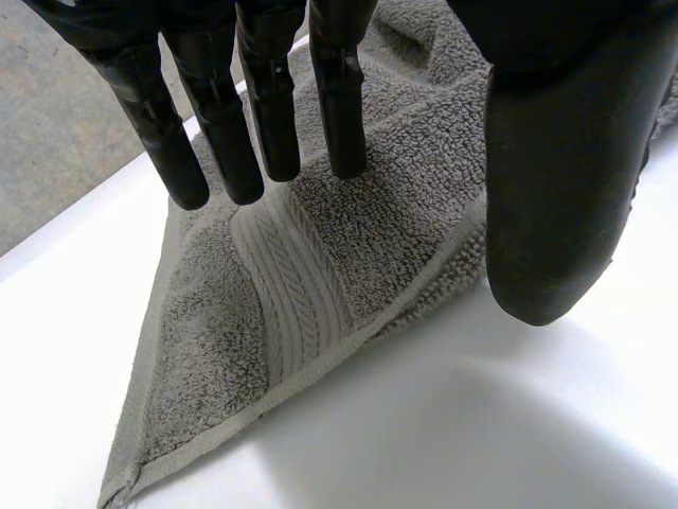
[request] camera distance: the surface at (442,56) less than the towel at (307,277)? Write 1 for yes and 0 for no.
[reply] 0
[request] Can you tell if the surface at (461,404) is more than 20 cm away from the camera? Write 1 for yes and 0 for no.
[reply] 0
